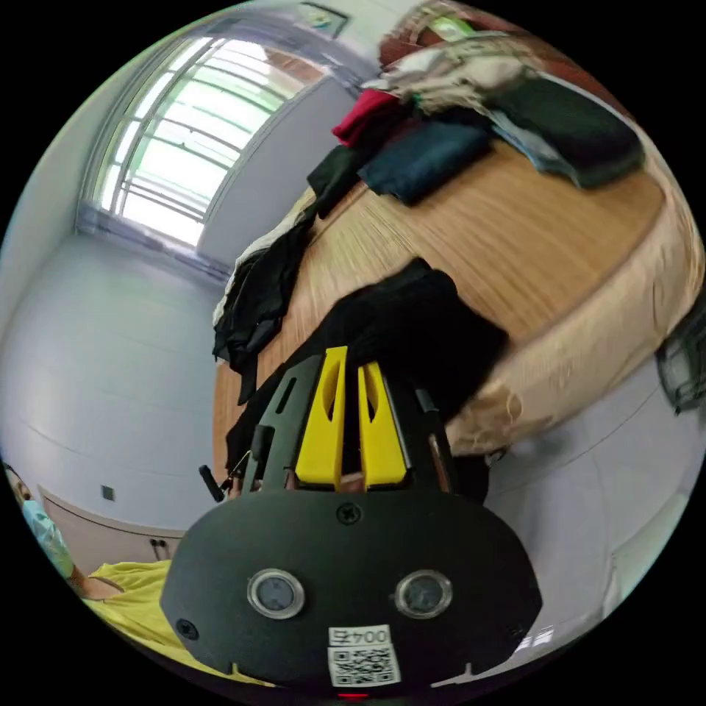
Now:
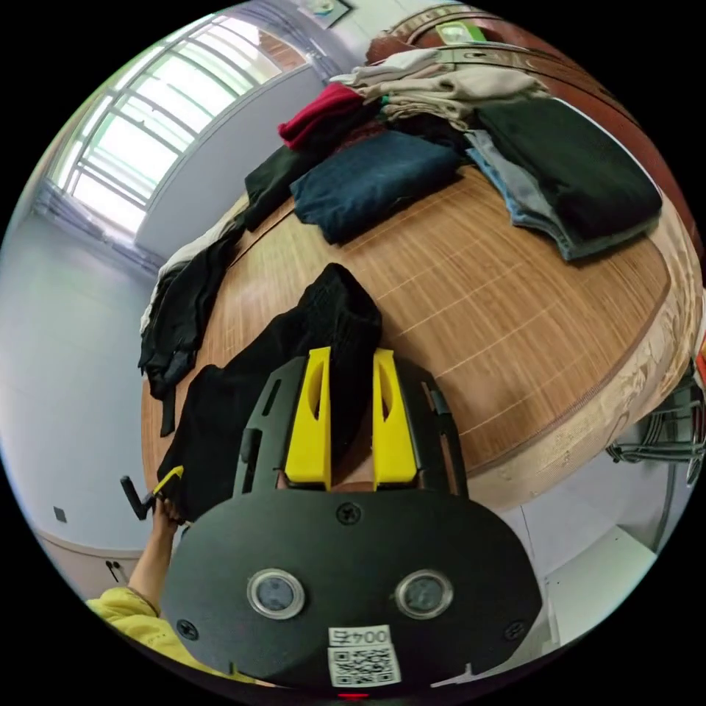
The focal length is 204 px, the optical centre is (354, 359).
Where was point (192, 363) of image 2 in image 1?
[278, 328]
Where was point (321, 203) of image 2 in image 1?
[392, 178]
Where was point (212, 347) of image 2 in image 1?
[301, 309]
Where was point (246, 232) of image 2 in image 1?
[318, 219]
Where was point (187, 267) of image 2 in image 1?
[266, 252]
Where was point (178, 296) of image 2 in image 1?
[259, 277]
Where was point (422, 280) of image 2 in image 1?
[485, 215]
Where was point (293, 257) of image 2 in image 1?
[373, 224]
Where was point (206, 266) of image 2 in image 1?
[286, 247]
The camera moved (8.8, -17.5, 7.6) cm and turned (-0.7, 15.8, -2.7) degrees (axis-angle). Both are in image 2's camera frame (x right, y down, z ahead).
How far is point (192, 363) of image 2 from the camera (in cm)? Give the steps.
Same point in image 1: (278, 328)
Lens distortion: too large to triangulate
Estimated depth ≈ 64.1 cm
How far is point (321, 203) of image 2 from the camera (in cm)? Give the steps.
Same point in image 1: (392, 178)
Lens distortion: too large to triangulate
Estimated depth ≈ 40.4 cm
